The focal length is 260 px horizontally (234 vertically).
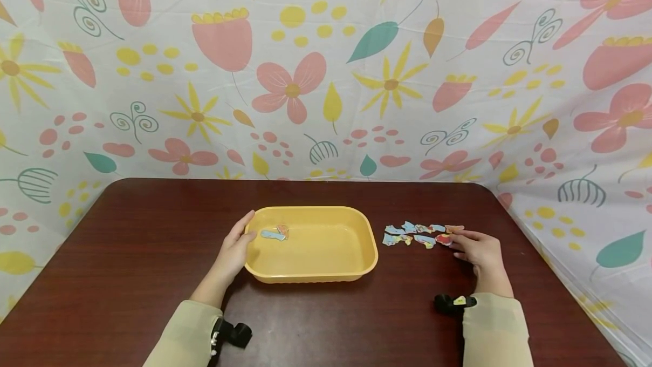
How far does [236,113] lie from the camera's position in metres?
0.482

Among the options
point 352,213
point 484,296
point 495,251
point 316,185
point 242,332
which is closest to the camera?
point 242,332

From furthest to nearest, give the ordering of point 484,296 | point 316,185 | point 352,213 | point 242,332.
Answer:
point 316,185 > point 352,213 > point 484,296 > point 242,332

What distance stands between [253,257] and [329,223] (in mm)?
179

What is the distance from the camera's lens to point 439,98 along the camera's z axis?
46.8cm

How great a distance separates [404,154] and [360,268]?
300mm

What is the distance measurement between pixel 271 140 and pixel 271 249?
0.844ft

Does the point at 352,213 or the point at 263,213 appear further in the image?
the point at 352,213

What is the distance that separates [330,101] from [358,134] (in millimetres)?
104

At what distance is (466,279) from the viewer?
52.2 cm

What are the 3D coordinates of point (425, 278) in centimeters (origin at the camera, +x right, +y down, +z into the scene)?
(19.4, 20.6, 51.2)

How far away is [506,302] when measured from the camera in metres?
0.410

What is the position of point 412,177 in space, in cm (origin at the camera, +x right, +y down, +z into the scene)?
(23.0, -1.7, 70.2)

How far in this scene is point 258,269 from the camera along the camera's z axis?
0.489m

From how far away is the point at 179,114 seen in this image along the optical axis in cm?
47.5

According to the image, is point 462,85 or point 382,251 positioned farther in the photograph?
point 382,251

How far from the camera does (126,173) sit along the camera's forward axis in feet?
2.014

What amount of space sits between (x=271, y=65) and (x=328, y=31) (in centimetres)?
10.4

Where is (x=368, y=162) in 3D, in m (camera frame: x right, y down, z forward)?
(0.103, -0.057, 0.640)

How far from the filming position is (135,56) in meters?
0.378

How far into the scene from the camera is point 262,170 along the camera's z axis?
640mm

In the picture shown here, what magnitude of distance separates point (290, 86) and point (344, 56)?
0.343ft

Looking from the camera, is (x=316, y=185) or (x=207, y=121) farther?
(x=316, y=185)
